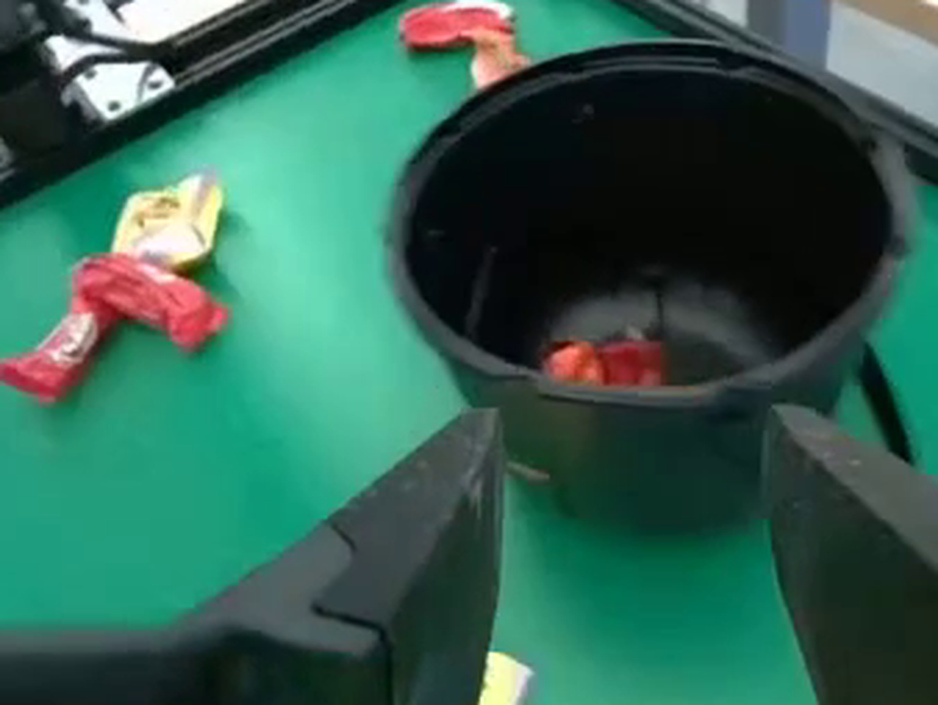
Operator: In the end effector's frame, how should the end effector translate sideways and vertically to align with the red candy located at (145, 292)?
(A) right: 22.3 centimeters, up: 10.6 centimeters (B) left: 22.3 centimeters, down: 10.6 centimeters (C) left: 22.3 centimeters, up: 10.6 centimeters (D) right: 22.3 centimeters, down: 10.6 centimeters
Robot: (B)
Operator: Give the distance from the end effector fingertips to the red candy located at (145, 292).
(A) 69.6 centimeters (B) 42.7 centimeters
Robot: (B)
